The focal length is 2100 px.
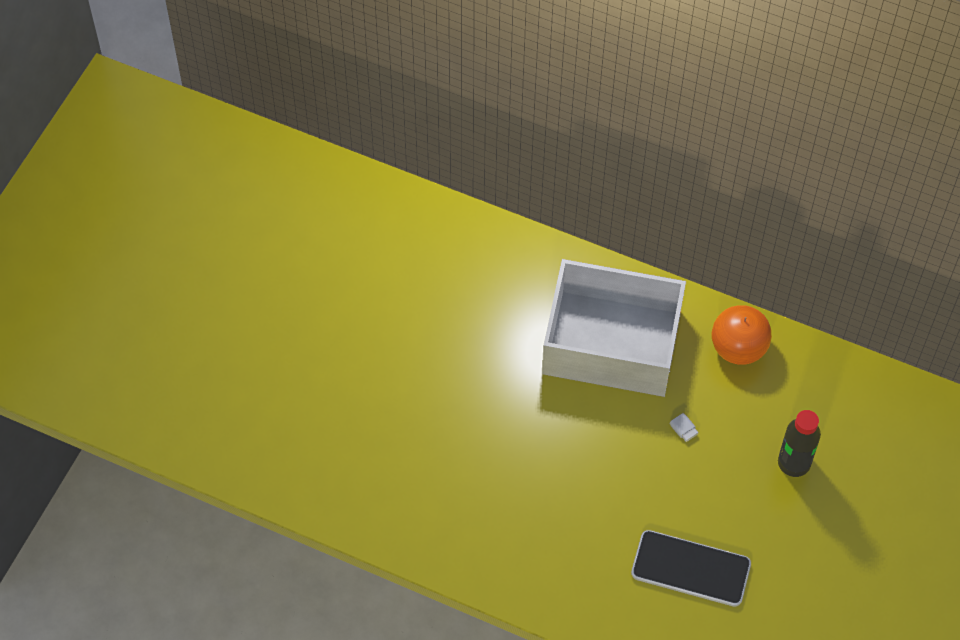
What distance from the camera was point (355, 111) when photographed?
3.475m

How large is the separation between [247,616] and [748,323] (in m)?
1.177

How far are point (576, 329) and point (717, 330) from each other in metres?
0.203

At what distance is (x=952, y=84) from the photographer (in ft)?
9.118

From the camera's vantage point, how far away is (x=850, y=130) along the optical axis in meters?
2.953

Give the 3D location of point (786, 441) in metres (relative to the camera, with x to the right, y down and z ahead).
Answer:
(0.410, 0.163, 2.814)

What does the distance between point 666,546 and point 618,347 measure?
12.27 inches

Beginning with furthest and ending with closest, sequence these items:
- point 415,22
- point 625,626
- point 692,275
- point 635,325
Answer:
point 692,275 > point 415,22 > point 635,325 > point 625,626

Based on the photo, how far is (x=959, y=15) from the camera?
2.665 meters

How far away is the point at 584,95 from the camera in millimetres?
3159

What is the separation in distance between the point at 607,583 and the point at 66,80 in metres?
1.123

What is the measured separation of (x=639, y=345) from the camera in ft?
9.745

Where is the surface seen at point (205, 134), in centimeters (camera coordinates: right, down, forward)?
(-41.1, -27.8, 314.9)

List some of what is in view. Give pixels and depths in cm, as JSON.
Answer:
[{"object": "plug", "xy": [684, 427], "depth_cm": 289.7}, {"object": "bottle", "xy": [799, 444], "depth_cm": 279.4}]

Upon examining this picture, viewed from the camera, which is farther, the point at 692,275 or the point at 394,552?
the point at 692,275

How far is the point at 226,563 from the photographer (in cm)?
368.2

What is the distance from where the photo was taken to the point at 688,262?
11.213 feet
